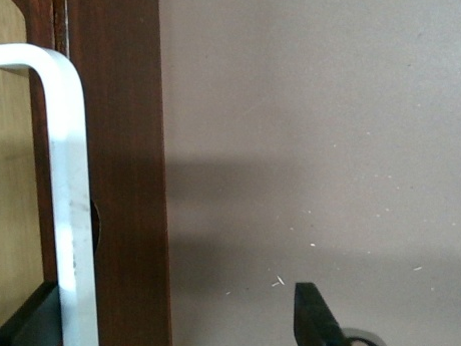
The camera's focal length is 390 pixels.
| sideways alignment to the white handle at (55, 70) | 4 cm left |
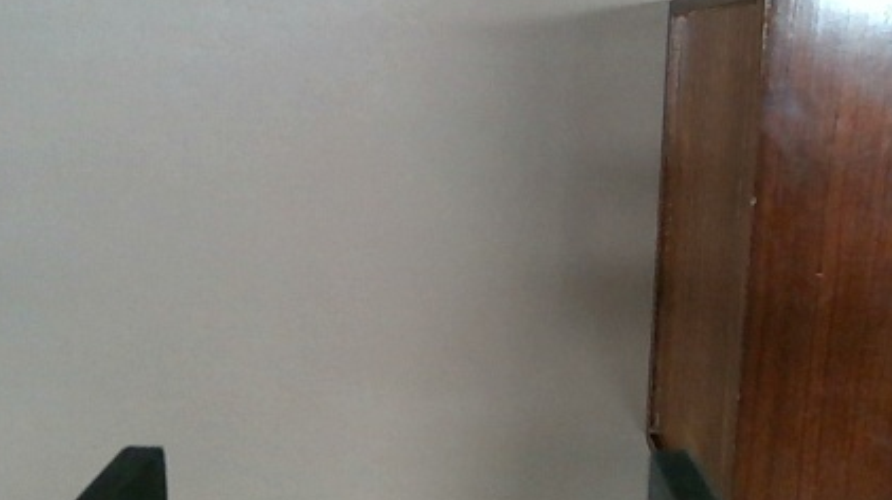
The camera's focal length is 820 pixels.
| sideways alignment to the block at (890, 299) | 23 cm right |
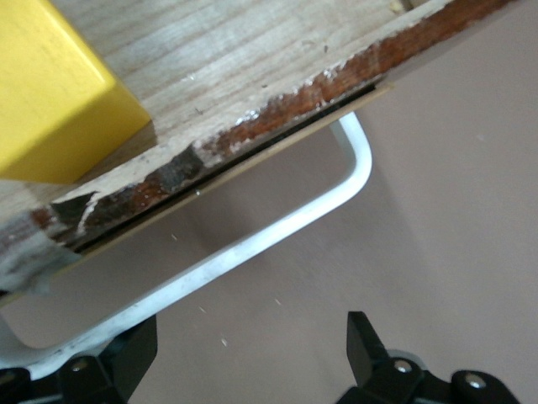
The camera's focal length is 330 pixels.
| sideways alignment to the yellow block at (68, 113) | 5 cm left |
